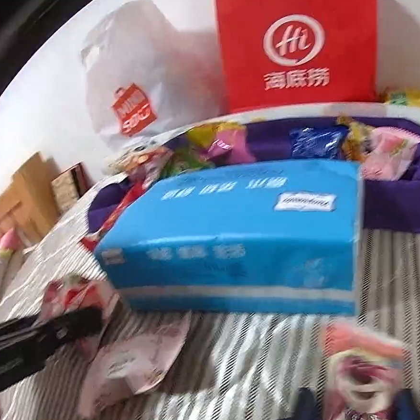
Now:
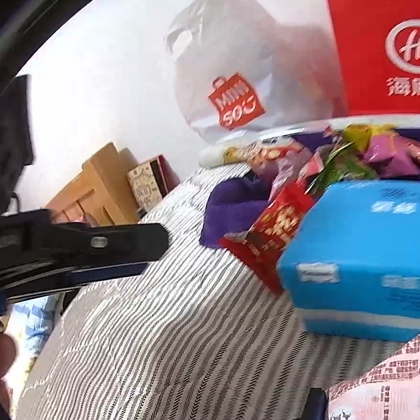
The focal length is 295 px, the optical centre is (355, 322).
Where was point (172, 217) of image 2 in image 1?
[74, 224]
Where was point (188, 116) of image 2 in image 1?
[96, 125]
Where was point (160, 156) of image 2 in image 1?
[80, 164]
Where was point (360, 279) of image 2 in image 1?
[138, 256]
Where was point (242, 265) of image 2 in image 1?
hidden
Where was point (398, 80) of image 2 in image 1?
[275, 74]
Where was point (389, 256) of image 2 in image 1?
[154, 234]
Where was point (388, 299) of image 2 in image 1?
[163, 270]
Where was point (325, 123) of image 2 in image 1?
[203, 123]
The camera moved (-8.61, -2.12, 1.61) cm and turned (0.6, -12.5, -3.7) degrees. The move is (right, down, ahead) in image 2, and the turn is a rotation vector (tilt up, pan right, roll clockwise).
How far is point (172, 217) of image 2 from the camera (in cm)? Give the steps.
In image 1: (74, 224)
Lens distortion: too large to triangulate
Depth by eye ≈ 32.9 cm
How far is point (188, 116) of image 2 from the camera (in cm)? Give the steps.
In image 1: (96, 125)
Lens distortion: too large to triangulate
Depth by eye ≈ 37.1 cm
